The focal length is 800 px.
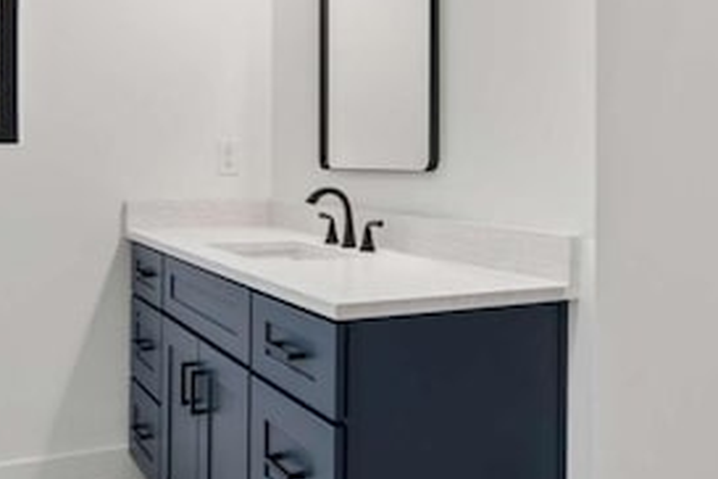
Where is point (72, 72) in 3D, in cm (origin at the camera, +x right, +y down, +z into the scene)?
(-94, -54, 249)

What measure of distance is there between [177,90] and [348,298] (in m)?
1.55

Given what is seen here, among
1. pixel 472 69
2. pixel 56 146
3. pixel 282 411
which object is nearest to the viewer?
pixel 282 411

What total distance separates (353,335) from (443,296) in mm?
189

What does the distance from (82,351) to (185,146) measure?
0.76 metres

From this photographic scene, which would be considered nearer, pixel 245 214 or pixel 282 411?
pixel 282 411

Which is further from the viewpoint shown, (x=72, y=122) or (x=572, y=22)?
(x=72, y=122)

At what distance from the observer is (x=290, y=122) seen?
8.98ft

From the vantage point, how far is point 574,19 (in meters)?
1.60

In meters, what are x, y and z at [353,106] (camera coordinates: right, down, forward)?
(-0.02, -0.39, 2.33)

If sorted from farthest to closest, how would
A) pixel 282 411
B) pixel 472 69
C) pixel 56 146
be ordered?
pixel 56 146
pixel 472 69
pixel 282 411

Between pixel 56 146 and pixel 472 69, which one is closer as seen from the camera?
pixel 472 69

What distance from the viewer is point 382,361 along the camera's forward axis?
1.42 m

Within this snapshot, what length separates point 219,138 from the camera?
109 inches

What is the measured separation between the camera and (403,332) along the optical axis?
145cm

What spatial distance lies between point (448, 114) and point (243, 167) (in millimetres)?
1036

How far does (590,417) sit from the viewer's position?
1.62 metres

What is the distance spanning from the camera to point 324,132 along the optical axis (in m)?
2.50

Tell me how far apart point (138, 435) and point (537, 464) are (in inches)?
56.2

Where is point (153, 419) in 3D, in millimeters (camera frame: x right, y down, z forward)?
(-620, 534, 2398)

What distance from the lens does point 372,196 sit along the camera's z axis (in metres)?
2.33

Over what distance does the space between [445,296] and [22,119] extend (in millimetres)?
1619

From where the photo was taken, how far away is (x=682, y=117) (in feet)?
5.58
